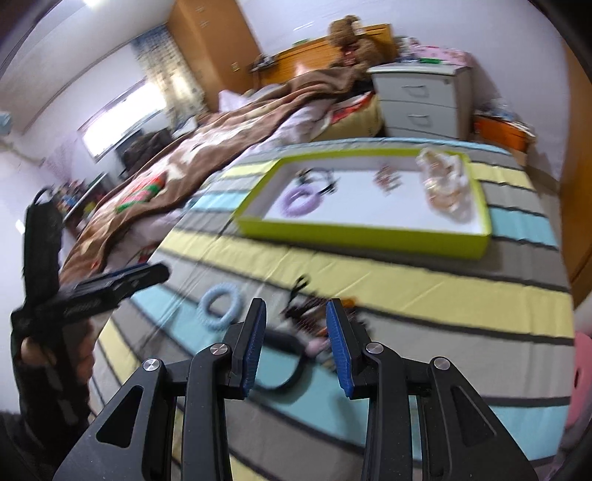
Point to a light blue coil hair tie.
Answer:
[204, 303]

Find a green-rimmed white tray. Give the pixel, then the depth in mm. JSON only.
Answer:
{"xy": [352, 231], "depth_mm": 202}

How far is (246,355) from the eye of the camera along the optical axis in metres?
0.076

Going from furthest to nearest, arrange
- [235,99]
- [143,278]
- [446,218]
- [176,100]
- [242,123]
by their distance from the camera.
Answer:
[176,100]
[235,99]
[242,123]
[446,218]
[143,278]

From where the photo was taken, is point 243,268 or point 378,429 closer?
point 378,429

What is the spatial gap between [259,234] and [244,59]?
2321mm

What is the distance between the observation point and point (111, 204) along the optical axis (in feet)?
3.665

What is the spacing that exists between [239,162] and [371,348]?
0.516 meters

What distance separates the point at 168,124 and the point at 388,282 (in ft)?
9.515

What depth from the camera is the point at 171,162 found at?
1035 mm

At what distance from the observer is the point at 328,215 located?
26.2 centimetres

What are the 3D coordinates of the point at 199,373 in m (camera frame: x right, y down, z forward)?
(-0.032, 0.042, 0.064)

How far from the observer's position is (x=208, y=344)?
0.198 meters

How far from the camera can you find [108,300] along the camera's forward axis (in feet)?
0.384

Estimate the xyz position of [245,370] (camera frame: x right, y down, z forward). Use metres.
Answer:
(-0.017, 0.042, 0.070)

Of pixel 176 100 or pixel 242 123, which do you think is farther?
pixel 176 100

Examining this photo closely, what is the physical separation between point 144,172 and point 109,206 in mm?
548

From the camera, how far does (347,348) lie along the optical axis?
3.08 inches

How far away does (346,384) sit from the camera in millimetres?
68
